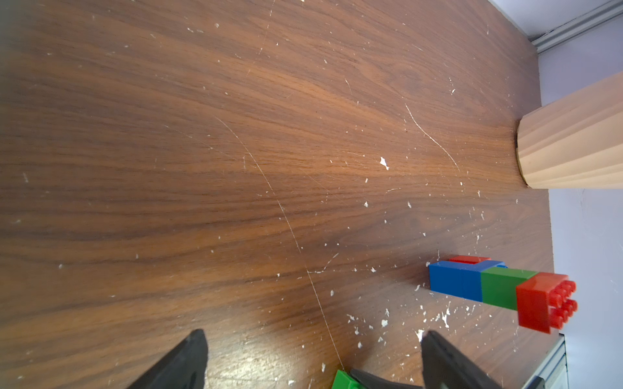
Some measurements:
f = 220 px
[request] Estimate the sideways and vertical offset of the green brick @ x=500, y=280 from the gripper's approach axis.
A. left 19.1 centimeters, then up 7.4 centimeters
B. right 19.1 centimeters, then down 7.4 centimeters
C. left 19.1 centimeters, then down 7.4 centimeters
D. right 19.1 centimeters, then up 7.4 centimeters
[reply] B.
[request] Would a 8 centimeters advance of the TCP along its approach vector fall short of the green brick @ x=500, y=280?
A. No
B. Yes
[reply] B.
